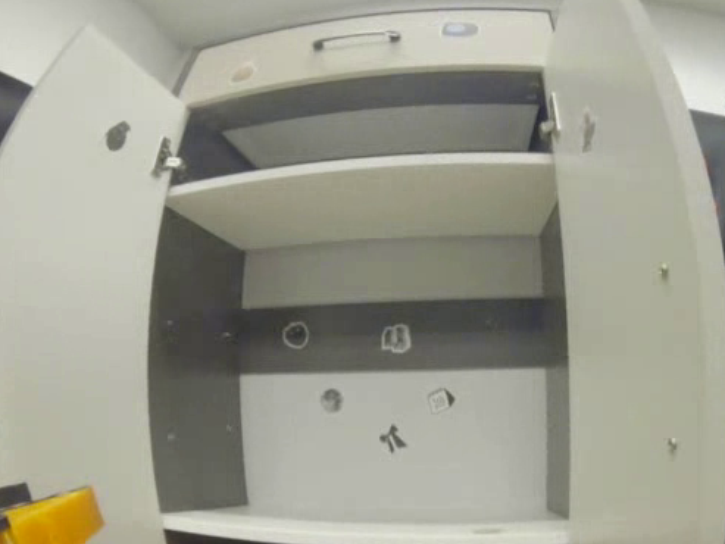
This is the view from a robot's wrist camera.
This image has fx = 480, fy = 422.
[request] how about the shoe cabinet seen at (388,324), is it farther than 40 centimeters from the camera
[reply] Yes
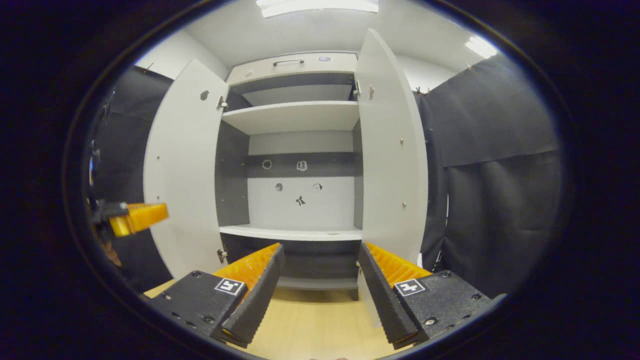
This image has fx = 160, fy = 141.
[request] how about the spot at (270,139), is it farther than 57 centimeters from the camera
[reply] Yes
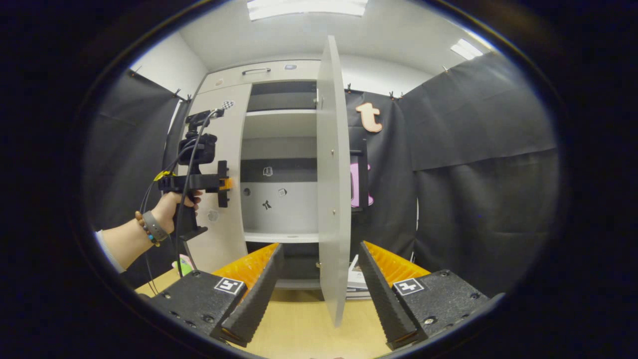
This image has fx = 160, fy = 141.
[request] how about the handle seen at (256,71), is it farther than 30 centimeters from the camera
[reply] Yes
